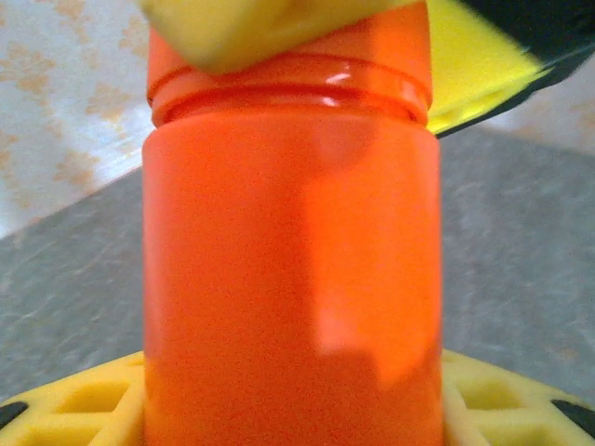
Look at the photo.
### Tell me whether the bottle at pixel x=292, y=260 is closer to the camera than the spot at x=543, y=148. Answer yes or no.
Yes

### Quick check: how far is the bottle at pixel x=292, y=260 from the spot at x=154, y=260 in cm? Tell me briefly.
Straight line: 2.2 cm.

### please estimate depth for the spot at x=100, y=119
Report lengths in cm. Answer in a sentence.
It's roughly 47.7 cm from the lens.

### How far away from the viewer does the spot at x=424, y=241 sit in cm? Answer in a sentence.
I'd estimate 5.6 cm.

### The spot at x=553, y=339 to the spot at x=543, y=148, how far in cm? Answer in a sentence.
My estimate is 33.2 cm.

